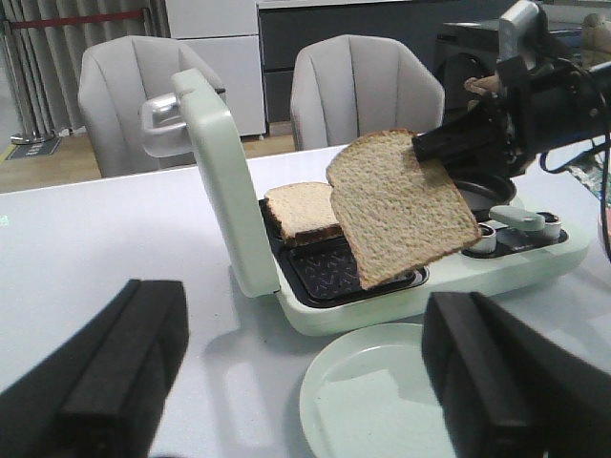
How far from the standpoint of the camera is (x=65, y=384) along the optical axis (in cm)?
7.3

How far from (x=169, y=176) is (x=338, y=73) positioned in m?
0.745

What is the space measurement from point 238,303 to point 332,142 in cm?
100.4

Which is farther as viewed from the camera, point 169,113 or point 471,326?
point 169,113

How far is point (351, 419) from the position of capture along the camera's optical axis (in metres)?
0.379

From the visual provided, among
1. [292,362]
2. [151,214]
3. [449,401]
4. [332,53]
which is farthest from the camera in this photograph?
[332,53]

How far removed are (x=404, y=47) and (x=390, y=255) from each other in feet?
3.979

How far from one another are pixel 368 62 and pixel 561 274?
108.6 cm

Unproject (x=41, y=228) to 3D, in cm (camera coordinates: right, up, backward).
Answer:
(-40.2, -3.1, -71.6)

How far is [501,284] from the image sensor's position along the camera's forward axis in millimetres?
481

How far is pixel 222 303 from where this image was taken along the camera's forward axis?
527 mm

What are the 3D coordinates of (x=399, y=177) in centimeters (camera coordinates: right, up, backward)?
(8.2, 2.6, -41.2)

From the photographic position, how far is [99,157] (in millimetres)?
1559

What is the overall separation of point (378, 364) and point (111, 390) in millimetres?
386

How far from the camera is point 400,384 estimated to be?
1.344 ft

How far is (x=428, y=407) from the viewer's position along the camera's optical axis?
387 mm

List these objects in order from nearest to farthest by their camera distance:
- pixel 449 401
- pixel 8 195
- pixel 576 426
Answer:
pixel 576 426
pixel 449 401
pixel 8 195

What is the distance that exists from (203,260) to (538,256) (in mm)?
395

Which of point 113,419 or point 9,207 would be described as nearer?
point 113,419

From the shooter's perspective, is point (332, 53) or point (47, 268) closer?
point (47, 268)

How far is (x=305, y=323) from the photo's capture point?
1.387 feet

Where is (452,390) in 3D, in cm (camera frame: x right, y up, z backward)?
(2.8, -3.5, -9.1)

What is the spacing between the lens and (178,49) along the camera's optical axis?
5.505ft
